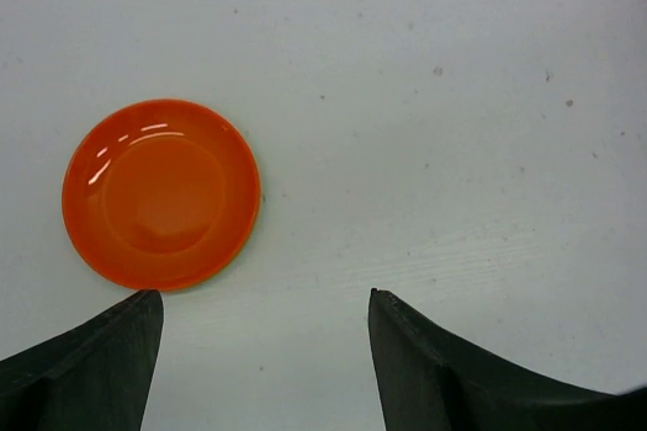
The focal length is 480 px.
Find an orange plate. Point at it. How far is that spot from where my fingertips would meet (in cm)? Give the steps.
Where the fingertips would meet: pixel (262, 301), depth: about 14.9 cm
Orange plate: pixel (162, 185), depth: about 37.8 cm
Forward = object depth - fingertip depth = 37.8 - 14.9 = 22.9 cm
Right of the fingertips: about -8.8 cm
Down from the fingertips: about -6.6 cm
Distance = sqrt(forward^2 + right^2 + down^2) = sqrt(22.9^2 + (-8.8)^2 + (-6.6)^2) = 25.4 cm
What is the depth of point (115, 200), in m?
0.377
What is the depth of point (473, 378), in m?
0.079
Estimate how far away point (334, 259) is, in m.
0.371
